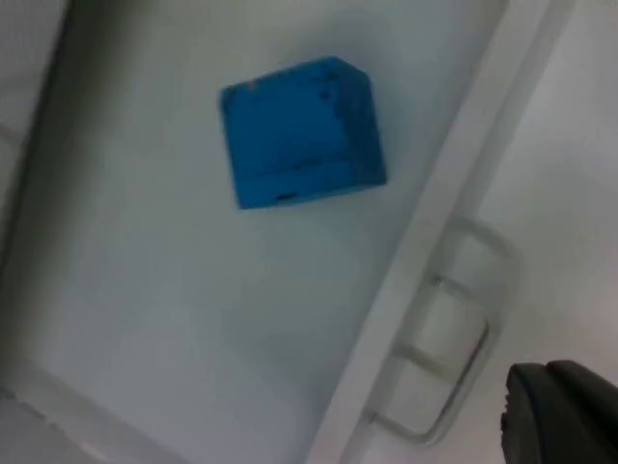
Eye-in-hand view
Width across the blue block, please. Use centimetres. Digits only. 6.5
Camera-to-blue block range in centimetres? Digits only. 22.5
